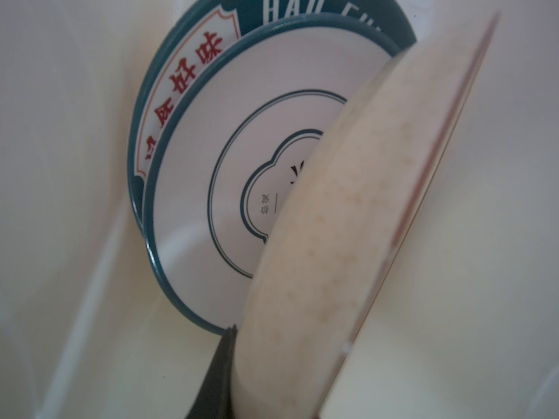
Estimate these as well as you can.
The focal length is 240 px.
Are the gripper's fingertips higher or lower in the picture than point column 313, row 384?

higher

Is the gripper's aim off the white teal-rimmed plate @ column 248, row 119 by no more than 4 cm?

no

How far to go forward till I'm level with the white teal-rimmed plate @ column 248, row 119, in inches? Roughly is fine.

2

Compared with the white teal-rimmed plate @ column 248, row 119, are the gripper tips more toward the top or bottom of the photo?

bottom

